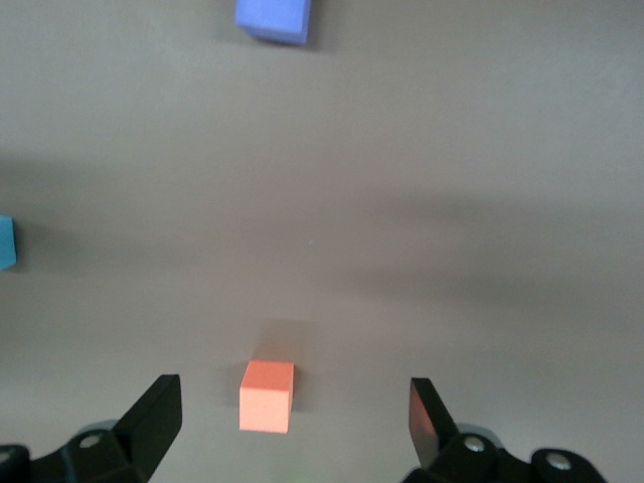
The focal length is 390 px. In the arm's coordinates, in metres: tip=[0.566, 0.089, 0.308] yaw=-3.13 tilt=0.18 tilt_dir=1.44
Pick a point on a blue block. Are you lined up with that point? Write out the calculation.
Blue block: pixel (278, 20)
Where the gripper would land: (319, 217)
Error right in the image ≈ -0.032 m
Error up in the image ≈ 0.194 m
Image right, in the arm's axes = (cos(yaw), sin(yaw)) = (cos(-3.13), sin(-3.13)) = (-1.000, -0.012)
Image up, in the arm's axes = (-sin(yaw), cos(yaw)) = (0.012, -1.000)
Move = error right × image right + error up × image up = -0.032 × (-1.000, -0.012) + 0.194 × (0.012, -1.000) = (0.034, -0.194) m
Goal = tip + move = (0.566, 0.089) + (0.034, -0.194) = (0.600, -0.105) m
Distance to move = √(0.034² + (-0.194)²) = 0.197 m
Lined up (within 0.02 m)? 0.197 ≥ 0.02, so no
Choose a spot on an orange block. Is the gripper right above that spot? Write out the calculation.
Orange block: pixel (267, 384)
Where the gripper would land: (319, 217)
Error right in the image ≈ -0.067 m
Error up in the image ≈ -0.204 m
Image right, in the arm's axes = (cos(yaw), sin(yaw)) = (cos(-3.13), sin(-3.13)) = (-1.000, -0.012)
Image up, in the arm's axes = (-sin(yaw), cos(yaw)) = (0.012, -1.000)
Move = error right × image right + error up × image up = -0.067 × (-1.000, -0.012) + (-0.204) × (0.012, -1.000) = (0.065, 0.205) m
Goal = tip + move = (0.566, 0.089) + (0.065, 0.205) = (0.631, 0.294) m
Distance to move = √(0.065² + 0.205²) = 0.215 m
Lined up (within 0.02 m)? 0.215 ≥ 0.02, so no
